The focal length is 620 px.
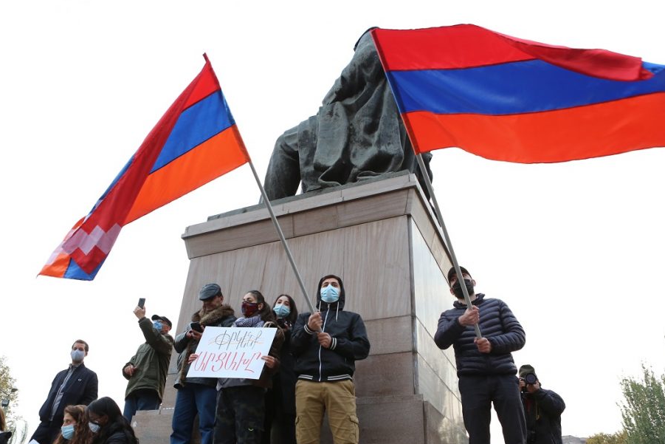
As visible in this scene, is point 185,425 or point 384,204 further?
point 384,204

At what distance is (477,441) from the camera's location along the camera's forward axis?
190 inches

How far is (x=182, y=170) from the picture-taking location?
5890 mm

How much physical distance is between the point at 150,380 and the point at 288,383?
2.39 meters

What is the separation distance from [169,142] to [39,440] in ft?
12.1

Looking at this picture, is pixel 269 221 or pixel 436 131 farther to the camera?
pixel 269 221

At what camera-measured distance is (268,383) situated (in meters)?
5.16

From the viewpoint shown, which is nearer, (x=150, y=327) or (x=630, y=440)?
(x=150, y=327)

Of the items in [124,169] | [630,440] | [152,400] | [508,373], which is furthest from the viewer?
[630,440]

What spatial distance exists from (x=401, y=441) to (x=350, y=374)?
0.70 m

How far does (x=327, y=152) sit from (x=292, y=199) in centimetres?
98

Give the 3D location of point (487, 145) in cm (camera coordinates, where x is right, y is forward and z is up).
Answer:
(123, 496, 61)

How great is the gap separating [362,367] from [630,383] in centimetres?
3603

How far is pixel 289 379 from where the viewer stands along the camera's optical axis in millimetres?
5448

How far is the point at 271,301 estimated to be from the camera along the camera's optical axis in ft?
22.2

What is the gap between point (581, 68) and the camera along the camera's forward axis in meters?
4.99

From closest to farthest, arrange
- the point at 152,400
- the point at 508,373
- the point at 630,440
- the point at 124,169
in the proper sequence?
the point at 508,373
the point at 124,169
the point at 152,400
the point at 630,440

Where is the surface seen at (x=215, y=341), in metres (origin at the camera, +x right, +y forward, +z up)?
(-1.04, 5.45, -1.06)

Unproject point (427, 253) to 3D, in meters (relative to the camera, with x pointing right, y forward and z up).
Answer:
(1.08, 7.04, -0.36)

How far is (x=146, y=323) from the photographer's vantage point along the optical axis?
671cm

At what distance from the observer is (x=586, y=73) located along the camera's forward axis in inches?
196

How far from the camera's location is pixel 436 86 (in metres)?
5.19

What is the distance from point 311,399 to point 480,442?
1.35m
